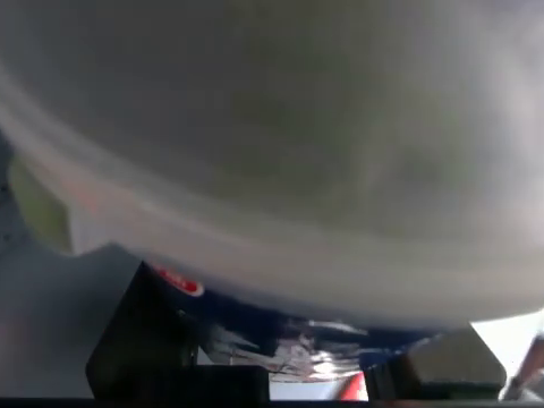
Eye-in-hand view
Is the surface at [15, 333] more than 70 centimetres from where the picture was taken?
No
How far is the surface at [75, 288] from me, looking through this camera?
Approx. 30.2 centimetres
what is distance between the surface at [37, 320] and the surface at [10, 273]
Approx. 5.0 centimetres
How far into the scene is the surface at [10, 273], counting from the camera?
Approx. 30.1 centimetres
Quick one: depth of the surface at [65, 271]?
Approx. 30.8 centimetres
Give the depth of the surface at [17, 247] relative to the camera.
Approx. 31.3 centimetres
Tell me how far it is between the surface at [71, 308] and the surface at [75, 288].
Approx. 1.7 centimetres
depth from camera for the surface at [37, 320]
Approx. 28.6 centimetres
